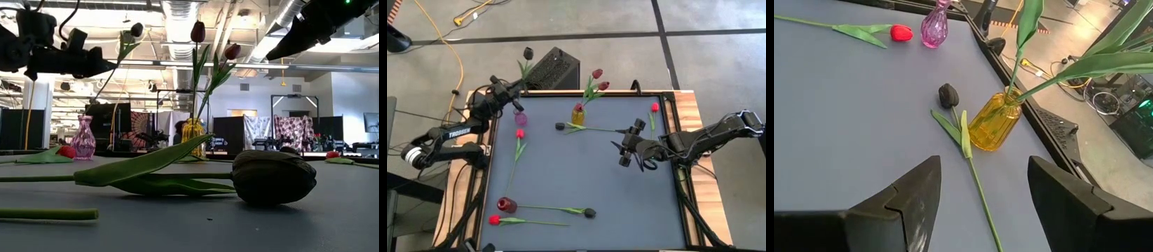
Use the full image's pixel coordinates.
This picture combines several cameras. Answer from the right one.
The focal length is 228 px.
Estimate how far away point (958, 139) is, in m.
0.380
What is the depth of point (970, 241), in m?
0.291
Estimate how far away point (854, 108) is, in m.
0.351
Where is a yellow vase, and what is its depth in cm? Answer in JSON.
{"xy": [993, 122], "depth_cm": 36.8}
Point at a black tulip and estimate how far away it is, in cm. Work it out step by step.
Pixel: (948, 95)
Endpoints: (943, 85), (952, 107)
Size in pixels = sqrt((952 - 943)^2 + (107 - 85)^2) = 24 px
Actual size ≈ 4.5 cm
Distance from the camera = focal length * actual size / size in pixels = 228 * 4.5 / 24 = 42.8 cm
